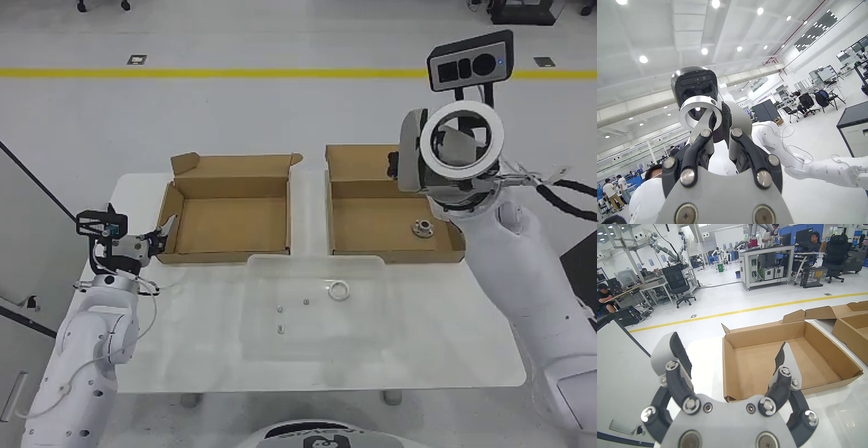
The spot at pixel (723,41) sits 364 cm from the camera.
Of the pair the spot at pixel (735,13) and the spot at pixel (646,88), the one farther out is the spot at pixel (646,88).
The estimated distance from the spot at pixel (674,142) to the spot at pixel (735,13) is 602 cm.
Of the spot at pixel (619,95) and the spot at pixel (674,142), the one nearer the lens is the spot at pixel (619,95).
distance from the spot at pixel (661,61) to the spot at pixel (619,95) is roughly 211 cm
The spot at pixel (661,61) sits 329 cm from the camera.
Measured in 3D, the distance from the spot at pixel (685,89) to the spot at pixel (723,41) is 411 cm.
In this image, the depth of the spot at pixel (685,89) is roughly 32 cm.
